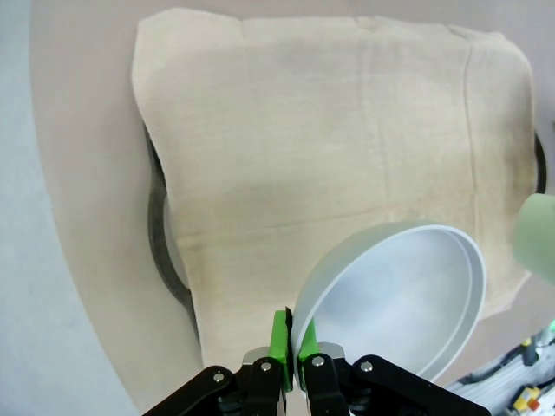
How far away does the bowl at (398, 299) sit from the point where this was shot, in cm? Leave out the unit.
16.4
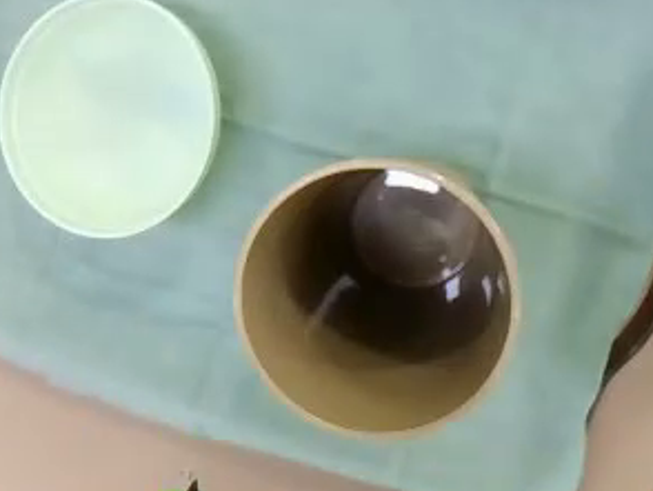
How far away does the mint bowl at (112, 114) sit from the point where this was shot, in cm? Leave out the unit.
37.2
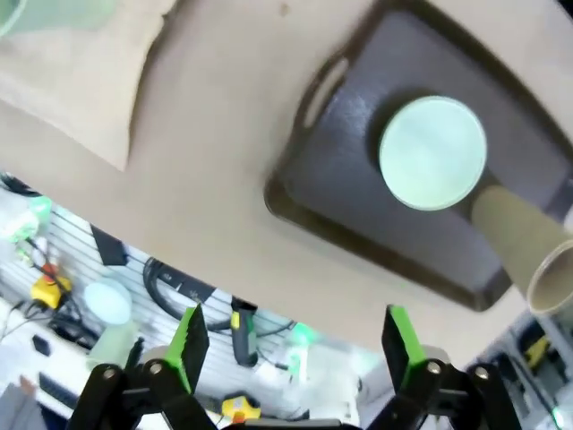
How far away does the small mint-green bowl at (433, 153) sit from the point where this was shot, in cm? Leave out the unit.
30.6
